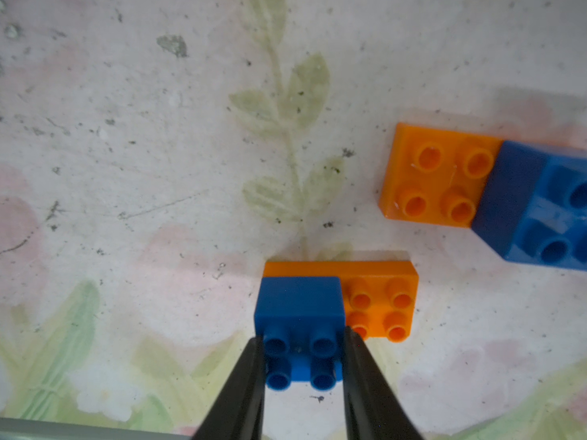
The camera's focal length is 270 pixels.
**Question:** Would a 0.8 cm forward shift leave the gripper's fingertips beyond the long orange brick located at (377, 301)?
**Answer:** No.

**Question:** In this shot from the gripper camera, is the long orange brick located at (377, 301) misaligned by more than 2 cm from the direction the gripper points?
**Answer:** Yes.

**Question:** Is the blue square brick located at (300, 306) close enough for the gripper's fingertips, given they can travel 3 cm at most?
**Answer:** Yes.

